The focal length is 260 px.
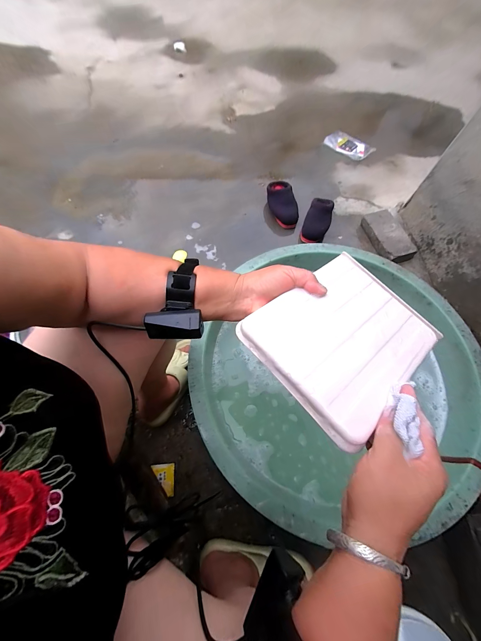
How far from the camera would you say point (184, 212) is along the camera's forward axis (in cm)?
110.0

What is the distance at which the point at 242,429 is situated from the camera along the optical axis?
640 mm

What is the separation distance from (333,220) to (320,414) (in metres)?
1.073

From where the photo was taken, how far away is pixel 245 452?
61.6cm

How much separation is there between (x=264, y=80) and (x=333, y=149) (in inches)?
31.23

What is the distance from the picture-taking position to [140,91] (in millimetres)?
1591

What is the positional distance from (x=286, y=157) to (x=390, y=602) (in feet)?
5.076

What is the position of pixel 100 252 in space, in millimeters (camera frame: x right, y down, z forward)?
(-176, -85, 324)

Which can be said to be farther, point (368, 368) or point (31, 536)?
point (368, 368)

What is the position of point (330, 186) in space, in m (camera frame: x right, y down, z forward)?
(0.430, -0.640, 1.231)

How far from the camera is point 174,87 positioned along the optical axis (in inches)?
62.22

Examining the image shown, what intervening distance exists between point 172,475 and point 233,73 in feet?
7.155

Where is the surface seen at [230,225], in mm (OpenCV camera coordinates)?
(-41, -403, 1100)

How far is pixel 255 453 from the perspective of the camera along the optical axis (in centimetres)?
61.8

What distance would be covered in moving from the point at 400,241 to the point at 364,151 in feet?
2.279

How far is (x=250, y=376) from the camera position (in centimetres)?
69.6

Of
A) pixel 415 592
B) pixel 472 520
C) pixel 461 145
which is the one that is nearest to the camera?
pixel 472 520

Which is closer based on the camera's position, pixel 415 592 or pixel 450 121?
pixel 415 592

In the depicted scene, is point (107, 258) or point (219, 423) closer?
point (107, 258)

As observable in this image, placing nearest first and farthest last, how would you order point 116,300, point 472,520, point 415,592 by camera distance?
point 116,300, point 472,520, point 415,592

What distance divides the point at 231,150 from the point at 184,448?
1.424 m

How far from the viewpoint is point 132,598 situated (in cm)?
30.5

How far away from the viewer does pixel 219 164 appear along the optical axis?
4.165 ft
